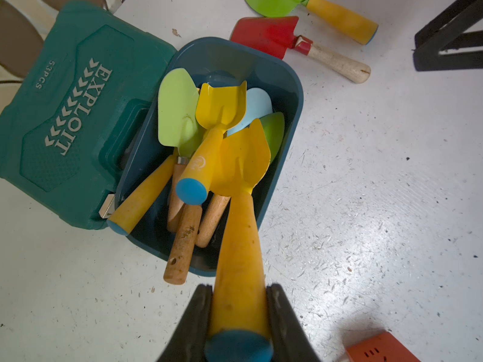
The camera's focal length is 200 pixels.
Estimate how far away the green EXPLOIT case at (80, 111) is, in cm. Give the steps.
True span ≈ 23.7 cm
Opposite edges: (35, 199), (127, 23)
Span in the image = √((127 - 35)² + (199 - 23)²) = 199 px
Distance = focal length · true span / span in the image = 200 · 23.7 / 199 = 23.8 cm
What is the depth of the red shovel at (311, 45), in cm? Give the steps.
True span ≈ 19.7 cm
Opposite edges: (240, 19), (369, 67)
Span in the image = √((369 - 240)² + (67 - 19)²) = 138 px
Distance = focal length · true span / span in the image = 200 · 19.7 / 138 = 28.6 cm
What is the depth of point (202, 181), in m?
0.165
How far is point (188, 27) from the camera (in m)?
0.324
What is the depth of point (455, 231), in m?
0.265
